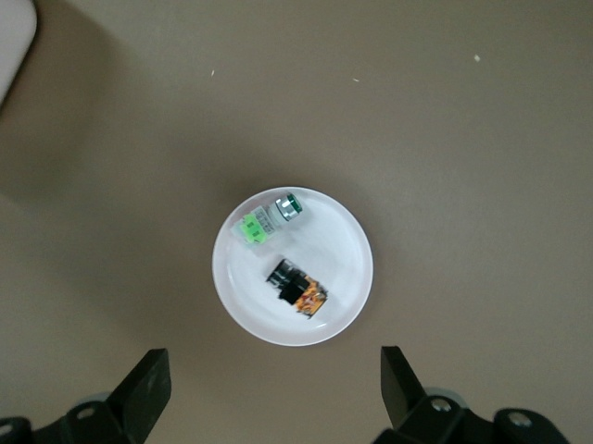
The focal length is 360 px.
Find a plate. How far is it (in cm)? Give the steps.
Pixel: (324, 240)
Edge pixels: (212, 266), (372, 266)
Apparent size = 372 - 212 = 160 px
Actual size ~ 18.6 cm
Depth = focal length * actual size / apparent size = 360 * 18.6 / 160 = 41.9 cm
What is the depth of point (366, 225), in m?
0.409
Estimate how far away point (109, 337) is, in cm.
46.9
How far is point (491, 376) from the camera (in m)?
0.402
